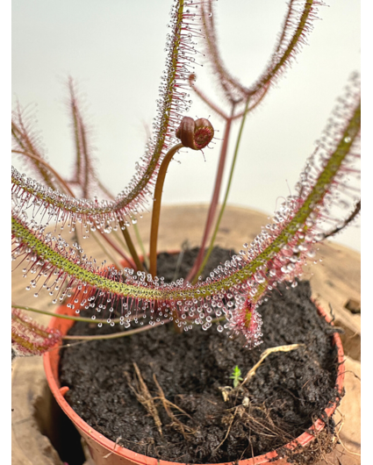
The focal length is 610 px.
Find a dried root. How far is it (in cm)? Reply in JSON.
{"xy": [144, 397], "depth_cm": 18.8}
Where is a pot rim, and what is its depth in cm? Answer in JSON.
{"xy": [146, 460], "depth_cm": 16.5}
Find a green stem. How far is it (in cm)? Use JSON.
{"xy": [225, 196], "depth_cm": 20.1}
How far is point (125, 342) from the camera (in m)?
0.209
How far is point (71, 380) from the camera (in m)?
0.193
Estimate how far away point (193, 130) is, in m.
0.150
